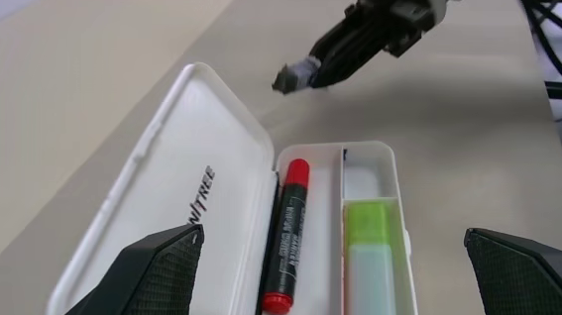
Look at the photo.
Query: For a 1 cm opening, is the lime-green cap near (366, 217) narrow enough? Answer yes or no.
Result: no
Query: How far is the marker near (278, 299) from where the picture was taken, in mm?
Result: The depth is 207 mm.
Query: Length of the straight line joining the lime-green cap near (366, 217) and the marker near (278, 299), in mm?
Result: My estimate is 74 mm.
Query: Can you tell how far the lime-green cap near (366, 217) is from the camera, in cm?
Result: 24 cm.
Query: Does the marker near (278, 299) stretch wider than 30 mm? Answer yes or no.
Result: no
